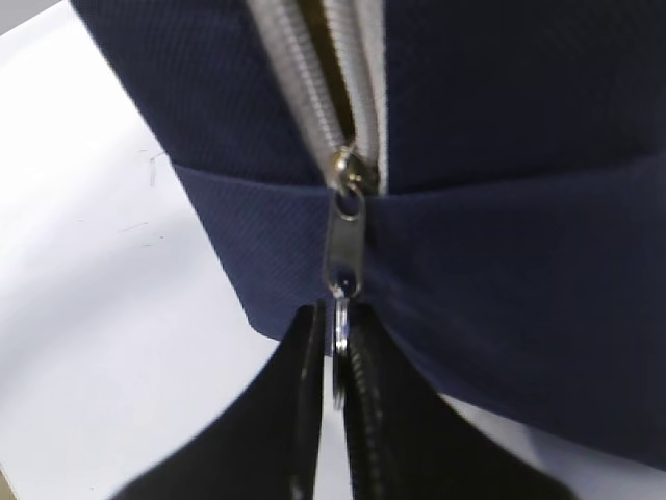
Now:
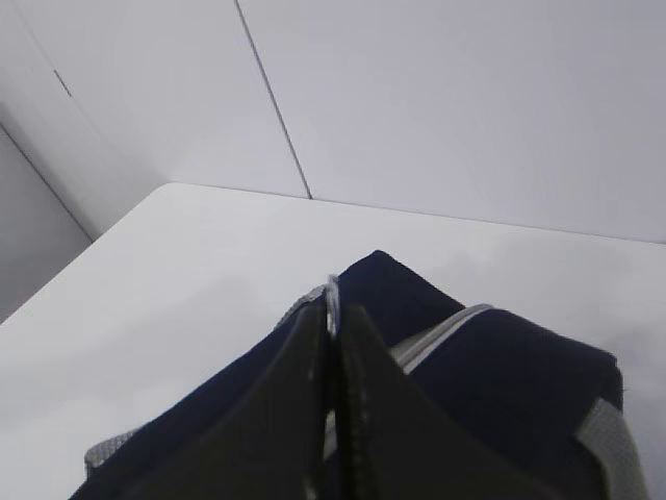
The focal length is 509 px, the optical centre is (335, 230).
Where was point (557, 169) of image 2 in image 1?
out of view
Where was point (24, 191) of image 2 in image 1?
out of view
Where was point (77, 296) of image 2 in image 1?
out of view
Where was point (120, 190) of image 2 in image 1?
out of view
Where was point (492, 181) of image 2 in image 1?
out of view
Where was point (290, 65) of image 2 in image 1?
out of view
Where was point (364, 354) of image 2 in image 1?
on the gripper
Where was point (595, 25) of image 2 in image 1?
out of view
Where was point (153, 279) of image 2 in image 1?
out of view
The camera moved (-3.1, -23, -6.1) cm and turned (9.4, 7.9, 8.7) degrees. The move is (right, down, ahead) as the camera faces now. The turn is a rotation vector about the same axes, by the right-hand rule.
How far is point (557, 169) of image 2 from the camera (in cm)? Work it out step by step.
In image 1: out of view, so can't triangulate
Estimated depth ≈ 48.1 cm
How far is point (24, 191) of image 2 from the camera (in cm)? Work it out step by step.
In image 1: out of view, so can't triangulate
Estimated depth ≈ 109.2 cm
